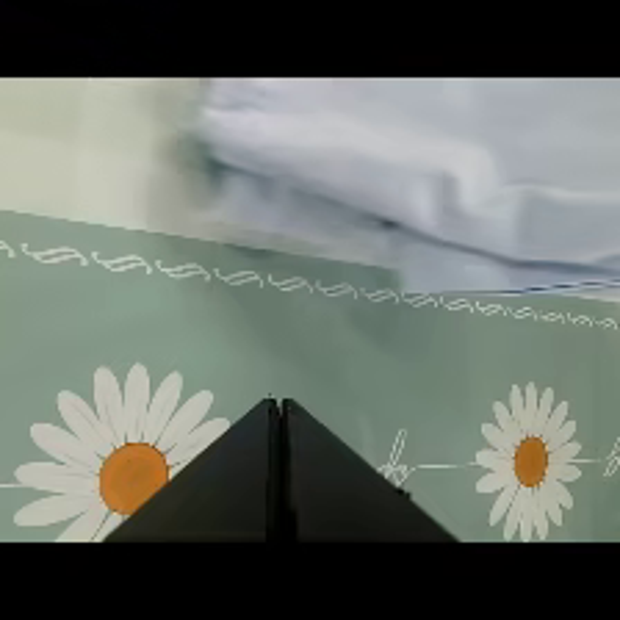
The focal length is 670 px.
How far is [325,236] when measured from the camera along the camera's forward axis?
16.33 inches

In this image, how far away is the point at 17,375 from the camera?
1.055 feet

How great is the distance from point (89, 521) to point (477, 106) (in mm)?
380

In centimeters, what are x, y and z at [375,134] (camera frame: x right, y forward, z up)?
(5.6, 43.6, 12.2)

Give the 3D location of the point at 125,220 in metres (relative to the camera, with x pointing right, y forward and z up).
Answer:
(-0.086, 0.350, 0.053)

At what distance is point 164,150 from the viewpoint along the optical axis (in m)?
0.362

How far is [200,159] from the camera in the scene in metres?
0.373

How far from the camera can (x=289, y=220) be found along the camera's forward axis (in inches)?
15.81

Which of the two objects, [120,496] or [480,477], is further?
[480,477]

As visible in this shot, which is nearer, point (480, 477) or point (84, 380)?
point (84, 380)

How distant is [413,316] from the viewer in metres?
0.451

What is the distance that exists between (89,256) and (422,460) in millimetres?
256

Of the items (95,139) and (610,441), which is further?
(610,441)

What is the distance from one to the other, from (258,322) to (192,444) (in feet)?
0.261

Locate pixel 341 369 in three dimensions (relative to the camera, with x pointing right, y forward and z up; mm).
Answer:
(33, 420, -31)

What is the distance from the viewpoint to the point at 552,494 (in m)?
0.520

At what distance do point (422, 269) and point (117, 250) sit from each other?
21.0 cm

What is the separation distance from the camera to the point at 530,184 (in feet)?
1.656

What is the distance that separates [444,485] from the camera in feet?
1.513

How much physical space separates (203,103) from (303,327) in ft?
0.467

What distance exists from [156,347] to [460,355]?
0.739 ft
